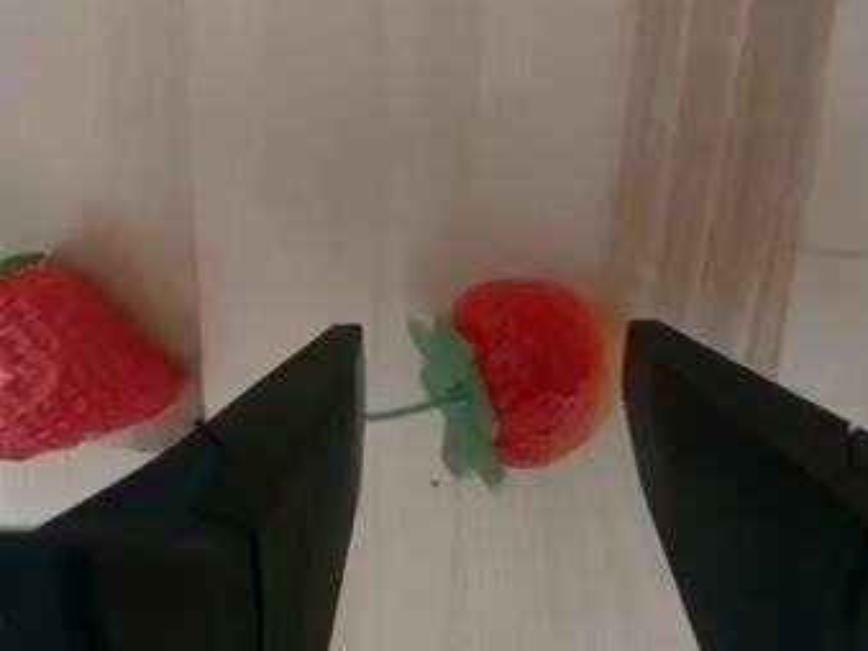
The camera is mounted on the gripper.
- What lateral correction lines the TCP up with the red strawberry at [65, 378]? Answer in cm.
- left: 6.4 centimetres
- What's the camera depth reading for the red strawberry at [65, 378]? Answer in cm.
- 12.7 centimetres
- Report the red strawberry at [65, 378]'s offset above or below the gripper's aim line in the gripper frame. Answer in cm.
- down: 1.2 centimetres
